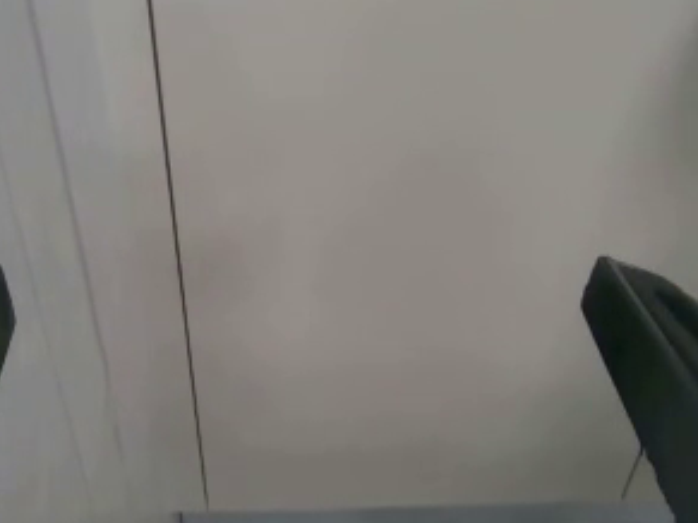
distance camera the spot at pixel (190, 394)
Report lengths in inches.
About 25.5 in.
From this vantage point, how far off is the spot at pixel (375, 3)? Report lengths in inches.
Around 18.6 in.
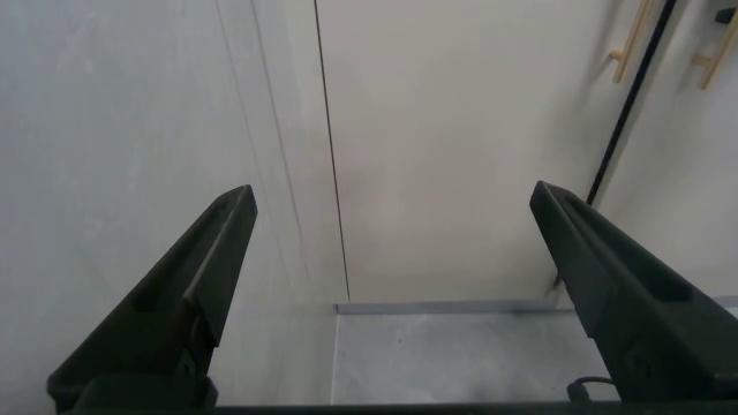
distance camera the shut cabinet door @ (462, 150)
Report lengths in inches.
About 21.4 in.
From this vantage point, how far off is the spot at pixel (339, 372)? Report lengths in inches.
Around 29.9 in.
